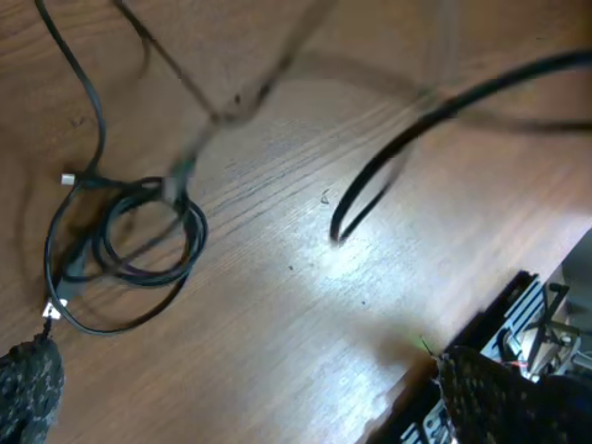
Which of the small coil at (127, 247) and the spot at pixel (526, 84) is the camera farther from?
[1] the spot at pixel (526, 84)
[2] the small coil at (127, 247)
[1]
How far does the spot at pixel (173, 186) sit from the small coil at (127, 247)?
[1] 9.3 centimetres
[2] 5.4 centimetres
[2]
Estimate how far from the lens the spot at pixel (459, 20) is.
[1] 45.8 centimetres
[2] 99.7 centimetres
[1]
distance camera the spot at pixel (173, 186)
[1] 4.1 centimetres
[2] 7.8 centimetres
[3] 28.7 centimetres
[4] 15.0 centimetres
[3]
